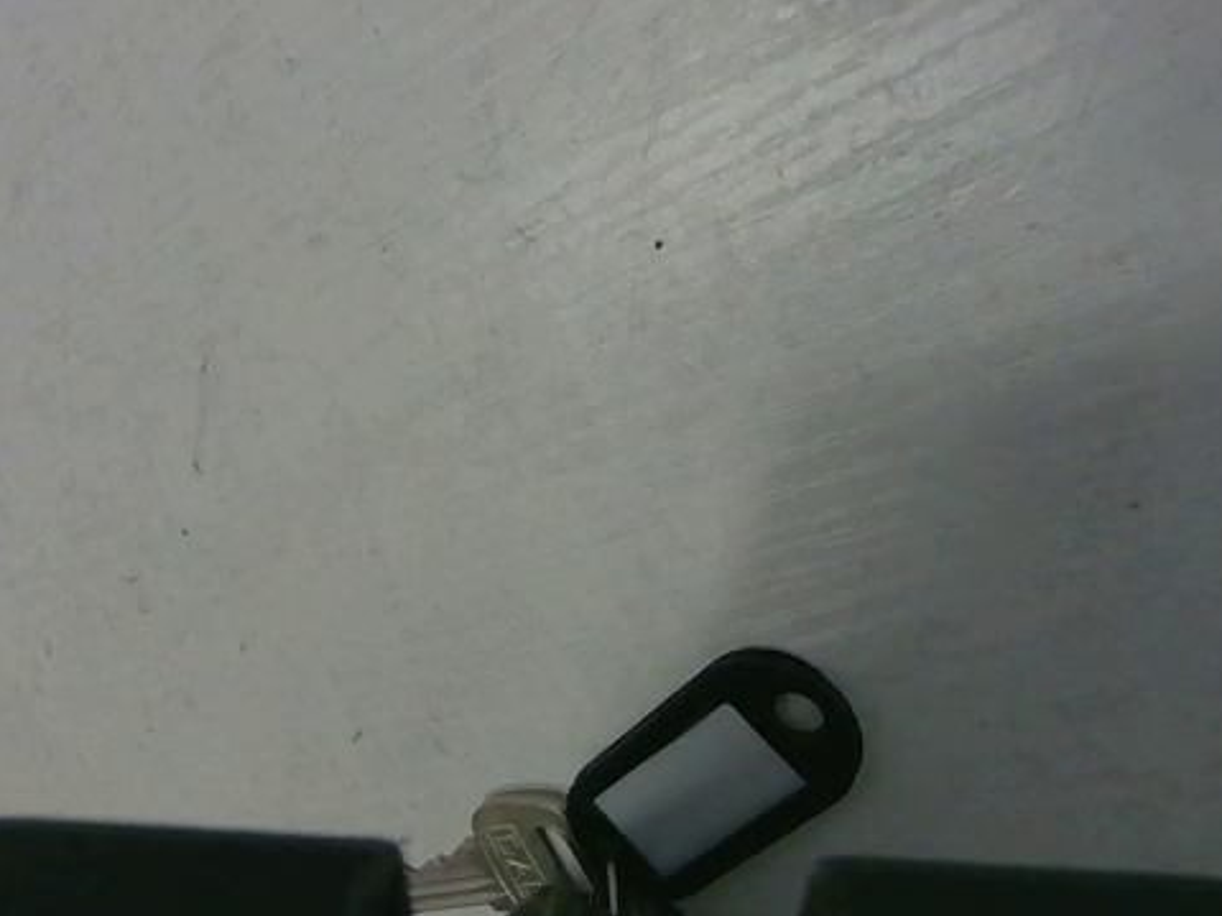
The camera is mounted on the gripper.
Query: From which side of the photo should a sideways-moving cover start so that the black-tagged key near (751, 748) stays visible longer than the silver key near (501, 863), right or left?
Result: left
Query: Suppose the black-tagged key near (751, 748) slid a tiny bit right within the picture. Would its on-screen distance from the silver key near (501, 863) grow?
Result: yes
